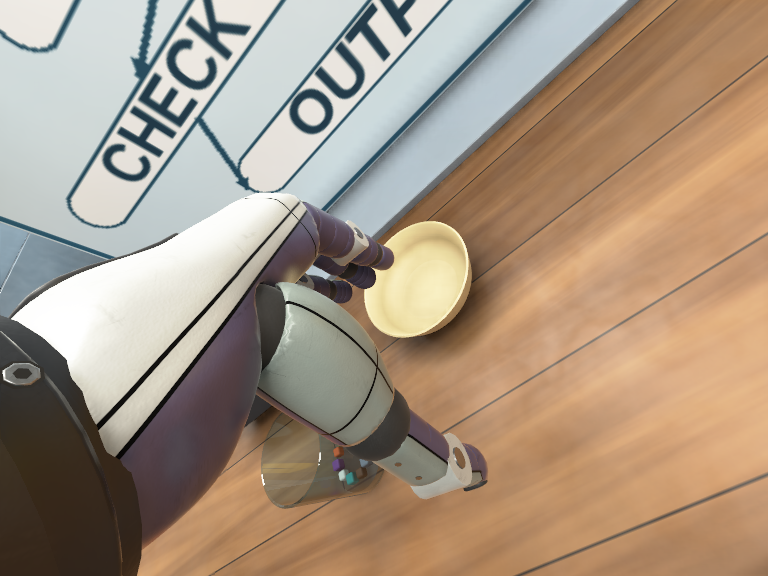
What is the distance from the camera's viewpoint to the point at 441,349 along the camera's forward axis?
32.6 cm

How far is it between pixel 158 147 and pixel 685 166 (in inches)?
18.59

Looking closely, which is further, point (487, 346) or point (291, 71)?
point (291, 71)

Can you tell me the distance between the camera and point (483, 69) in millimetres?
406

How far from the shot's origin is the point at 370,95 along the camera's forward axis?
40.8 cm

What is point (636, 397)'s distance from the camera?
22.5 cm

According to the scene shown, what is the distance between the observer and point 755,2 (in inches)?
10.37

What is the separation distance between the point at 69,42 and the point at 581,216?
44.8cm

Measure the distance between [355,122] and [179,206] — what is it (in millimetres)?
234

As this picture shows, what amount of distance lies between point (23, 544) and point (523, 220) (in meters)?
0.338

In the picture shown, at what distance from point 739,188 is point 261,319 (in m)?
0.305

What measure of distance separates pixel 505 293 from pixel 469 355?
2.41 inches

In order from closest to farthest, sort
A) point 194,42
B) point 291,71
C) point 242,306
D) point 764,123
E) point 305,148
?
1. point 242,306
2. point 764,123
3. point 194,42
4. point 291,71
5. point 305,148

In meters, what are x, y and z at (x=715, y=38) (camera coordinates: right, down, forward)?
(0.252, -0.190, 0.272)

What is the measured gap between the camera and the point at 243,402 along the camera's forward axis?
69 mm

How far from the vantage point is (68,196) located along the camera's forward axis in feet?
1.260

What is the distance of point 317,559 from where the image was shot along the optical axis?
1.080ft

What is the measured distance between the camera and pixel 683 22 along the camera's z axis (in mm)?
292

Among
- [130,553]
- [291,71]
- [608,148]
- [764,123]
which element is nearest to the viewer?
[130,553]

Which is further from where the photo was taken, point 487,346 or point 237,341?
point 487,346

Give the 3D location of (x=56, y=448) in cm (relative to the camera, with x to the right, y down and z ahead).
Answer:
(-3.7, 1.8, 4.1)

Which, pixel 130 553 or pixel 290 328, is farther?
pixel 290 328

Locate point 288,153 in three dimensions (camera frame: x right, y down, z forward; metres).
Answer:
(-0.114, -0.160, 0.426)
